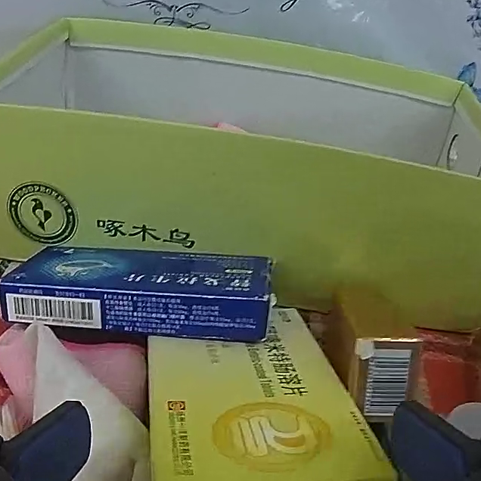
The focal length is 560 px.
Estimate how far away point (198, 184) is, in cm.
23.8
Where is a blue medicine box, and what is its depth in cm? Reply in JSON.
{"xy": [137, 293], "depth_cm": 20.9}
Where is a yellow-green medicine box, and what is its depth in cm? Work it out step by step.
Position in the image: (261, 433)
Opposite edges: (150, 433), (362, 417)
Span in pixels = sqrt((362 - 150)**2 + (433 - 417)**2) = 213 px
Actual span ~ 6.3 cm
Distance = focal length * actual span / span in pixels = 560 * 6.3 / 213 = 16.6 cm
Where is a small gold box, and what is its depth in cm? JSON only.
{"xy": [380, 363], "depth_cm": 18.2}
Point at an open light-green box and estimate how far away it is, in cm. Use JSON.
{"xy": [247, 197], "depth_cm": 23.9}
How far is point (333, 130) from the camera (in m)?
0.372
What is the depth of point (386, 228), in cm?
24.2
